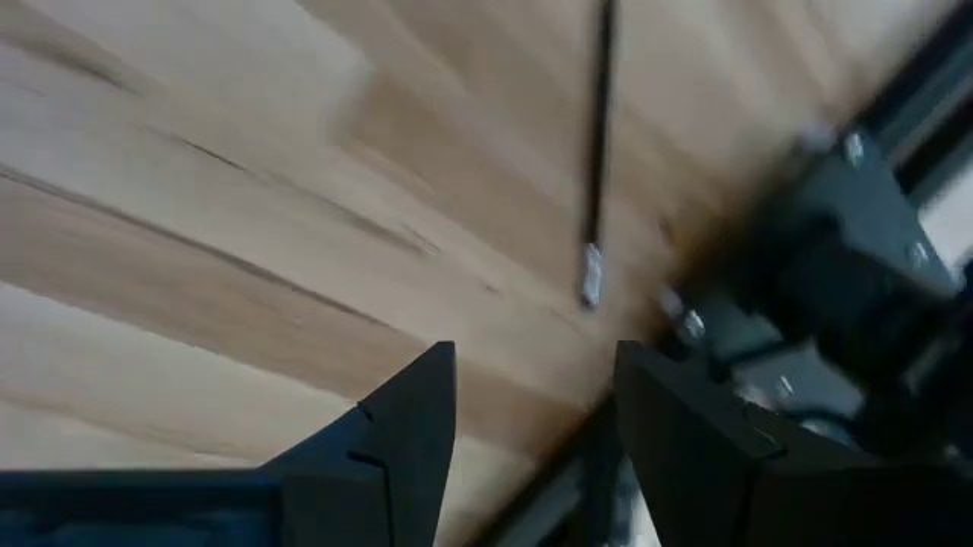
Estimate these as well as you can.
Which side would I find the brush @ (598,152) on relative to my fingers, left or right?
Right.

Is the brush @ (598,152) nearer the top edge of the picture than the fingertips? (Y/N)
Y.

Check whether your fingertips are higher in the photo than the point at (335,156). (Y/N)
N.

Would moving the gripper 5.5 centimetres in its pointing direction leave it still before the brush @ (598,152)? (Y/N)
Y.

